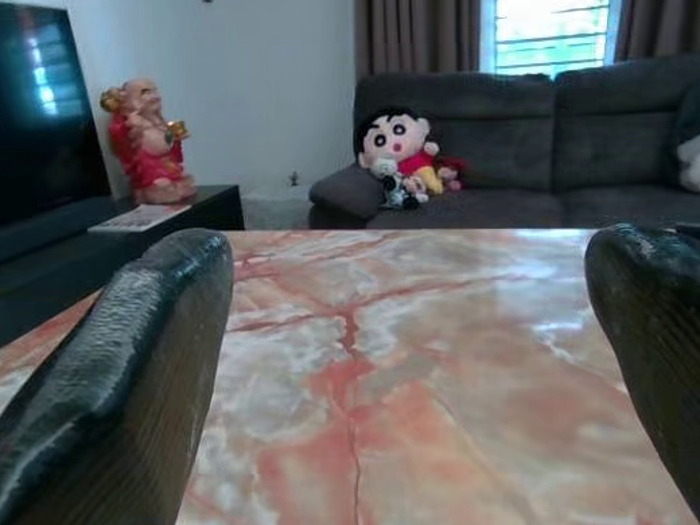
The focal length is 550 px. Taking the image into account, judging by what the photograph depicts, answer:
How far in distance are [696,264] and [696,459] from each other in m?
0.026

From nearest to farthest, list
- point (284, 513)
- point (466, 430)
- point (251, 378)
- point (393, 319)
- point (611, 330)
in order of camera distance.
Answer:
point (611, 330)
point (284, 513)
point (466, 430)
point (251, 378)
point (393, 319)

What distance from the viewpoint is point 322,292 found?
0.607 meters

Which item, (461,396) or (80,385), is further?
(461,396)

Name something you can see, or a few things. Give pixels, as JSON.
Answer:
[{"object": "low dark cabinet", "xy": [66, 259]}]

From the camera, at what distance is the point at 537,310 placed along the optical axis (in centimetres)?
52.8

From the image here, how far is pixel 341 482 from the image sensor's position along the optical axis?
327 mm

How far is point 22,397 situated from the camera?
0.058 m

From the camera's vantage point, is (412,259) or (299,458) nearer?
(299,458)

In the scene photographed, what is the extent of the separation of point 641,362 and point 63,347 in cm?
8.2

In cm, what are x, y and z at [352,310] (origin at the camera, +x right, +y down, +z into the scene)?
(0.1, 4.9, 55.8)

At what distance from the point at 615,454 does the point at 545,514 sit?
71 mm

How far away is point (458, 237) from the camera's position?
0.759m

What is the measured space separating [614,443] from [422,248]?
16.28 inches

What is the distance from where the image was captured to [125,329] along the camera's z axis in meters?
0.063

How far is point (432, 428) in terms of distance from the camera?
1.208 feet

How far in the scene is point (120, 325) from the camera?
6.3 cm

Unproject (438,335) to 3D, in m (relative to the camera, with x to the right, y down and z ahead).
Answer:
(0.078, 0.066, 0.495)
